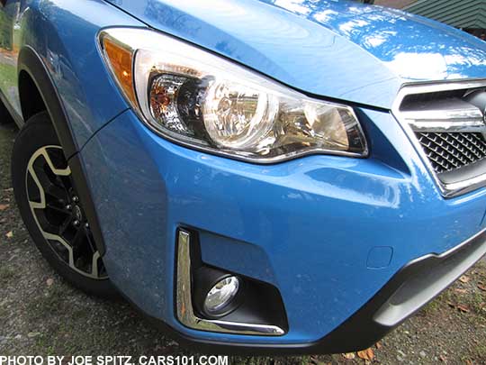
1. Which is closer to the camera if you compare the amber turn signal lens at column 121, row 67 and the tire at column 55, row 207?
The amber turn signal lens.
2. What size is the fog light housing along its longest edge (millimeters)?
102 millimetres.
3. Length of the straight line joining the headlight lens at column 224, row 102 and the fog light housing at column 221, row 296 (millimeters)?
426 millimetres.
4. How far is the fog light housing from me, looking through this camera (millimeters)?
1232 millimetres.
